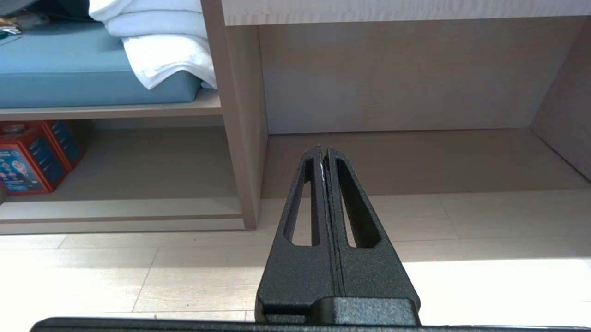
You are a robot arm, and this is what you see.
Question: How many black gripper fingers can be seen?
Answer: Two

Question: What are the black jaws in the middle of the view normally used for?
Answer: Gripping and picking things up

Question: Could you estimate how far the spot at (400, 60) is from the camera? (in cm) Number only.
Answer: 113.0

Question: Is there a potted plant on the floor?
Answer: No

